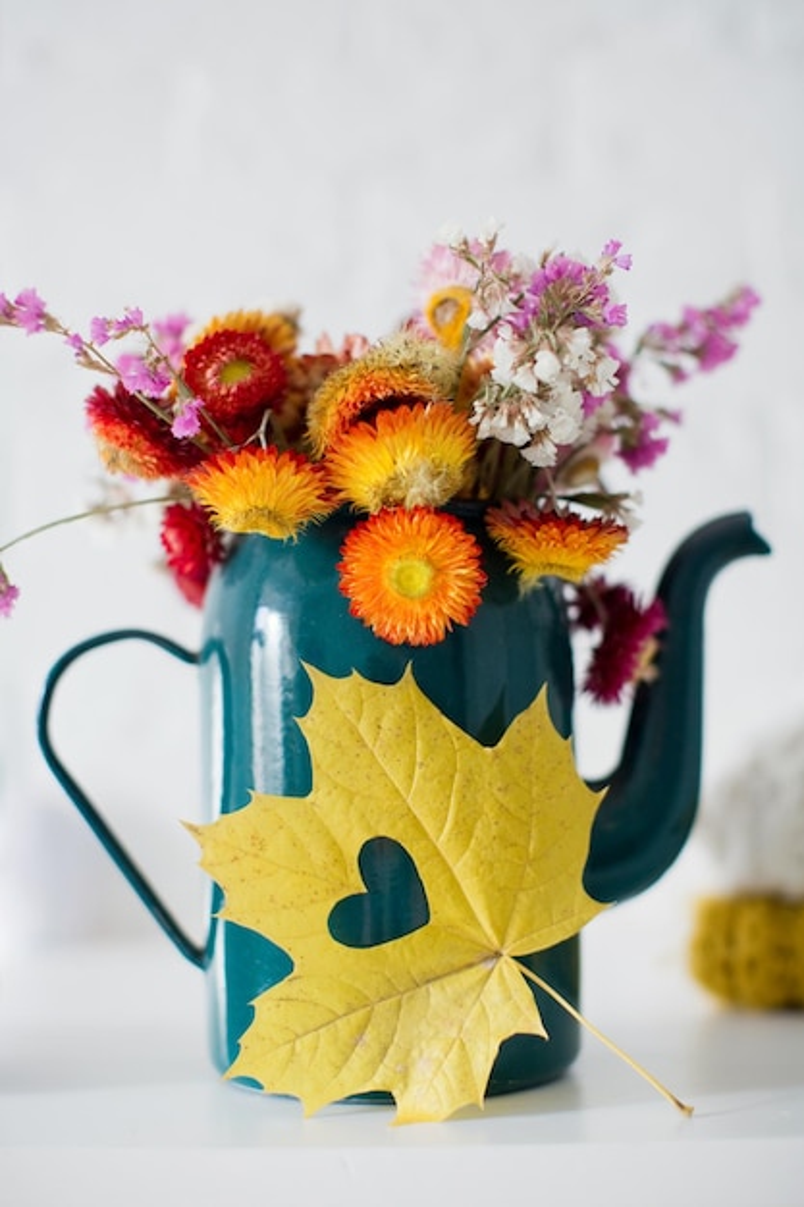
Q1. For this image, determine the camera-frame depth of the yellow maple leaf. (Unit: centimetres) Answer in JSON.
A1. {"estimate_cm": 60.4}

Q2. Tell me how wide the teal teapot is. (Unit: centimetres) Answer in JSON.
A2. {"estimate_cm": 19.6}

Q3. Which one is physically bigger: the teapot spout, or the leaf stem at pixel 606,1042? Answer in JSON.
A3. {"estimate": "teapot spout"}

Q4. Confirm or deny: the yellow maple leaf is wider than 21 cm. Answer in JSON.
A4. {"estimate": false}

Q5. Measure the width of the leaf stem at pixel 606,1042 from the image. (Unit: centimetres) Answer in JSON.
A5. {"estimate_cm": 0.2}

